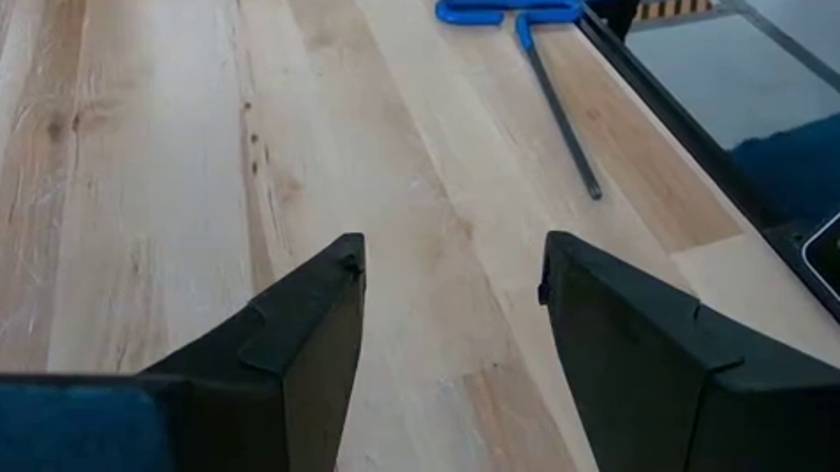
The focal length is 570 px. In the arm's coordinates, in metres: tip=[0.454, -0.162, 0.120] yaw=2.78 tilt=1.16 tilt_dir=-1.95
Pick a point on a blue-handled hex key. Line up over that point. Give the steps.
Blue-handled hex key: at (467, 7)
Going straight down, the gripper lands: below the picture
Error right in the picture ≈ 0.031 m
Error up in the picture ≈ 0.291 m
Picture right, in the arm's axes = (cos(yaw), sin(yaw)) = (cos(2.78), sin(2.78)) = (-0.935, 0.354)
Picture up, in the arm's axes = (-sin(yaw), cos(yaw)) = (-0.354, -0.935)
Move = error right * picture right + error up * picture up = 0.031 * (-0.935, 0.354) + 0.291 * (-0.354, -0.935) = (-0.132, -0.261) m
Target = tip + move = (0.454, -0.162) + (-0.132, -0.261) = (0.322, -0.423) m
Length of the move = sqrt((-0.132)^2 + (-0.261)^2) = 0.292 m
Lined up to begin with (within 0.02 m)? 0.292 >= 0.02, so no
